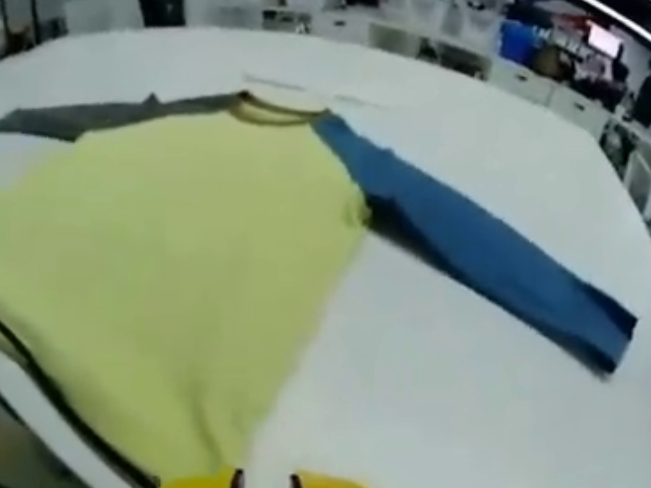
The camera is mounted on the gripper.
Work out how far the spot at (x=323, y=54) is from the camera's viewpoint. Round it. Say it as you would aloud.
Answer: Eighty-eight centimetres.
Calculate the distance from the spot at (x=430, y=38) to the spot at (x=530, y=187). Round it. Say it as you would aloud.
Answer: Two hundred fourteen centimetres.
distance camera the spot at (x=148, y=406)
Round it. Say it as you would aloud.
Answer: Sixteen centimetres.
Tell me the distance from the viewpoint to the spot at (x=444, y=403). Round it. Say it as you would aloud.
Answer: Nineteen centimetres.
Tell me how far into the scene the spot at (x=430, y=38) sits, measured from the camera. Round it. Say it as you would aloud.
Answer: Two hundred twelve centimetres.
